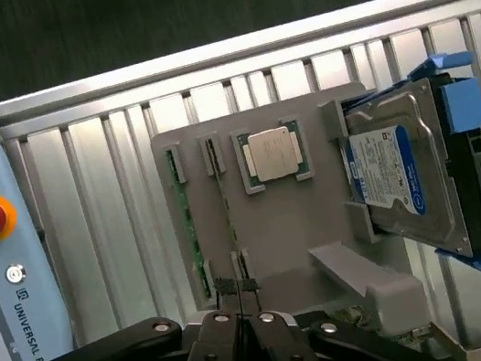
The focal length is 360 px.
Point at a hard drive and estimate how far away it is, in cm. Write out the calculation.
Pixel: (416, 168)
Opposite edges: (405, 83), (432, 245)
Apparent span = √((432 − 405)² + (245 − 83)²) = 164 px
Actual span ≈ 10.2 cm
Distance from the camera = focal length × actual span / apparent span = 360 × 10.2 / 164 = 22.4 cm
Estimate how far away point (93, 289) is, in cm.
33.8
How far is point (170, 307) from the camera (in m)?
0.340
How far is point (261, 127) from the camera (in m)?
0.336
